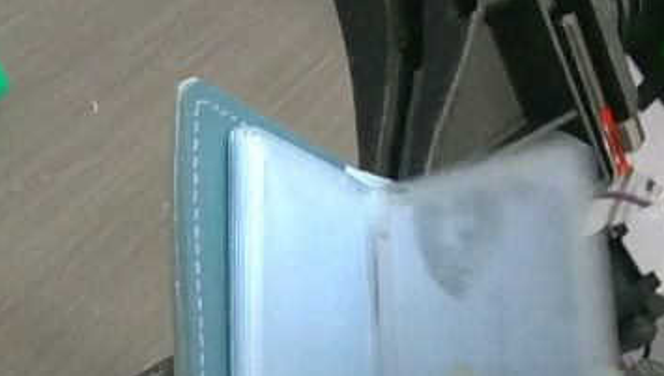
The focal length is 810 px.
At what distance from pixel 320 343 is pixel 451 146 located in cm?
7.4

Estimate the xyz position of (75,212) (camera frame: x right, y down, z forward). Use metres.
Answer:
(-0.190, 0.020, 0.636)

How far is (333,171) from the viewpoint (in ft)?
0.561

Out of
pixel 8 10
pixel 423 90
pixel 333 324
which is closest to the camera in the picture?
pixel 333 324

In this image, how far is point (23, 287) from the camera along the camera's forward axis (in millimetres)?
583

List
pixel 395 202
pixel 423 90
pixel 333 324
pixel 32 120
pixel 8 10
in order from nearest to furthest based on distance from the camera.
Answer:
pixel 333 324, pixel 395 202, pixel 423 90, pixel 32 120, pixel 8 10

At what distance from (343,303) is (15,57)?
63.0 centimetres

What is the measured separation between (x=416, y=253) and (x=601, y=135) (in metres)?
0.080

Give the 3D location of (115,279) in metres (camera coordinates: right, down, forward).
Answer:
(-0.156, 0.068, 0.607)

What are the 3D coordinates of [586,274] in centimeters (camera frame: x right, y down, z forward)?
(5.1, 1.7, 15.6)

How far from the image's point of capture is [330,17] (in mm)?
900

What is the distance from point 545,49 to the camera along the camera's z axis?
22.0 cm

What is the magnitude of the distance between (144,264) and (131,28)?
0.860ft

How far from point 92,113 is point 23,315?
0.661 ft

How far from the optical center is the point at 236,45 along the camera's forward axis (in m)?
0.820

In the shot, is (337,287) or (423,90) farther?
(423,90)

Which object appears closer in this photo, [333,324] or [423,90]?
[333,324]

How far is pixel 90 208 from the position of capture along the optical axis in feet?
2.104

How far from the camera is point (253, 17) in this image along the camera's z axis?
85.5 centimetres

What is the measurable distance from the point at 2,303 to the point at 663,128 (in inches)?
26.37

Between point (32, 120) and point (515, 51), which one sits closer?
point (515, 51)

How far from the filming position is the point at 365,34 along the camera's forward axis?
0.752 feet

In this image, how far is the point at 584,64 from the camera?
22.3 cm
